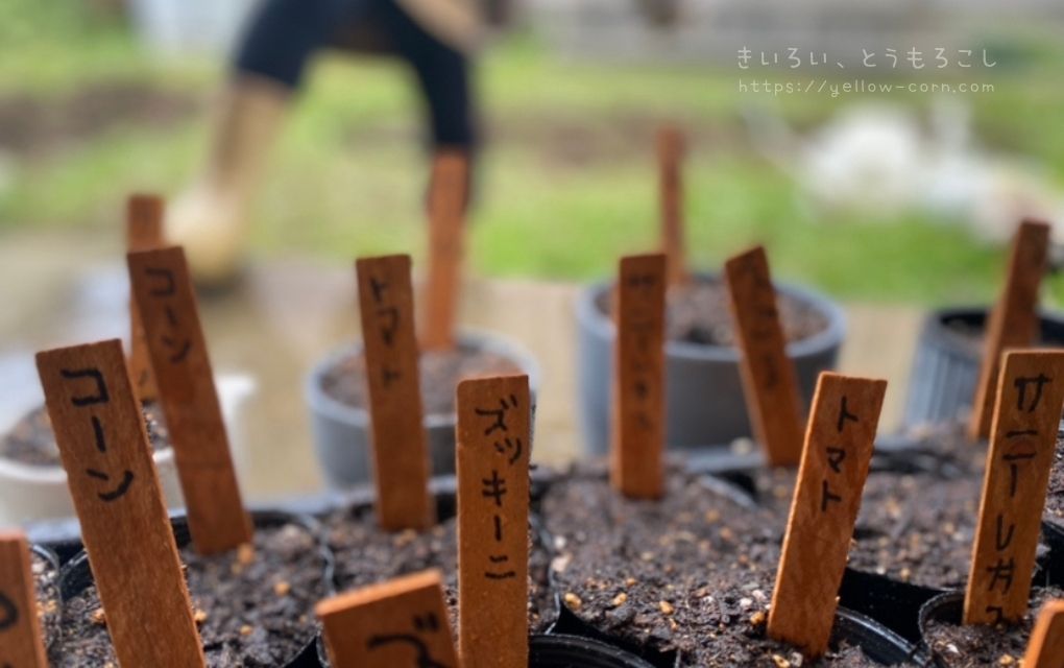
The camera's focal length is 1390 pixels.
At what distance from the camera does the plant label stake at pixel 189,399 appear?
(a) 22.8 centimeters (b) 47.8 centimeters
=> b
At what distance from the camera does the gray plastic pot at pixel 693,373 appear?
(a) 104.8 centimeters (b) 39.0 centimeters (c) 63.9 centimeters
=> c
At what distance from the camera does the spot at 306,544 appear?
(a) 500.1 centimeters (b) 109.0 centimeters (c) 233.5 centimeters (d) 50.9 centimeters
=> d
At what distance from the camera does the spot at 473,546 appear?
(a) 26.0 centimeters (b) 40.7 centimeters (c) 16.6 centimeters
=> b
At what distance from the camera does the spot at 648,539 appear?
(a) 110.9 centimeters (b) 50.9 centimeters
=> b
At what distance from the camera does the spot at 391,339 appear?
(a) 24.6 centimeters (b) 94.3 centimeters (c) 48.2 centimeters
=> c
